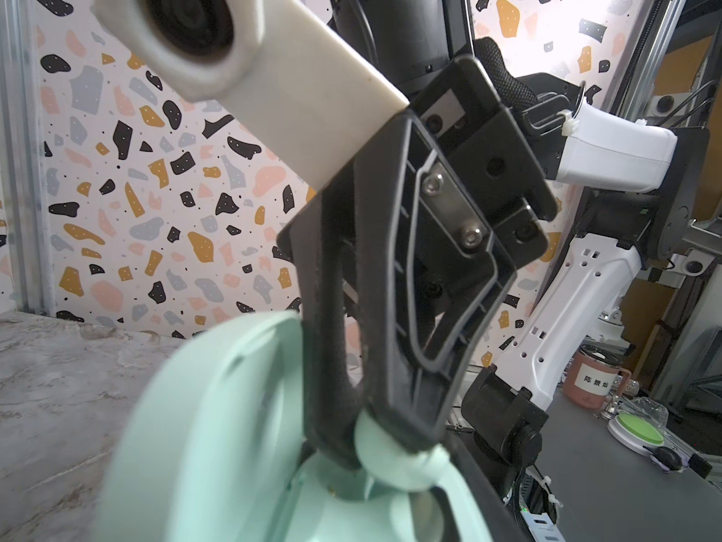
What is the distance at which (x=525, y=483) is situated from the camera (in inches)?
15.75

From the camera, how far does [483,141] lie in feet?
0.348

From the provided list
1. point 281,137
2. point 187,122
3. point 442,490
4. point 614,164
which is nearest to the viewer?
point 442,490

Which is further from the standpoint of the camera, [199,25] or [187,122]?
[187,122]

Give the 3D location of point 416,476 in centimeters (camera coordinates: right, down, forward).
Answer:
(1.0, 3.6, 5.4)

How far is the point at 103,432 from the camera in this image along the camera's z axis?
0.365 m

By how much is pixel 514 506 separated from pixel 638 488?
9.92 inches

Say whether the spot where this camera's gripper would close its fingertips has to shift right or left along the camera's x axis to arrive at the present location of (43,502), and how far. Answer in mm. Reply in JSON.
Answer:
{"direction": "left", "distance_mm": 297}

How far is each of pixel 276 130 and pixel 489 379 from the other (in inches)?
13.80

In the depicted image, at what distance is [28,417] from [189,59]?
0.483 metres

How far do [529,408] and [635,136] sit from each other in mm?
271

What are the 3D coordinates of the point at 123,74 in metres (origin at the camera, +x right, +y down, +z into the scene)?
(-0.391, -0.303, 0.544)

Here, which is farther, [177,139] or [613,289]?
[177,139]

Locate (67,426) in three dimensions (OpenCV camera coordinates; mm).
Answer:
(-341, 169, 366)

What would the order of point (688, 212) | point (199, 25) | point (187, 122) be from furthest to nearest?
1. point (187, 122)
2. point (688, 212)
3. point (199, 25)

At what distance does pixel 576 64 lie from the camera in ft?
1.847

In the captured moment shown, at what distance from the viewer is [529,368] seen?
333 millimetres

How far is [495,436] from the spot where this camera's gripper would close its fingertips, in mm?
303

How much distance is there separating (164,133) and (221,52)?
58.8cm

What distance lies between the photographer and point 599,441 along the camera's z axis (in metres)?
0.519

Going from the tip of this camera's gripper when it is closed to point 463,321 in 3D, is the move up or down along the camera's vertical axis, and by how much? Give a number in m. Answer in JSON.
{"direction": "up", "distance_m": 0.042}

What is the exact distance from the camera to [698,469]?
487 millimetres

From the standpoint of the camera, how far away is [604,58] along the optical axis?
56.3 cm

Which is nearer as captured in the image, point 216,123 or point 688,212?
point 688,212

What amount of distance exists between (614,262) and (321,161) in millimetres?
368

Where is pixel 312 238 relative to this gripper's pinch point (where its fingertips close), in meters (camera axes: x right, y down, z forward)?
(-0.020, -0.065, 0.008)

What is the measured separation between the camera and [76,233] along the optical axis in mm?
600
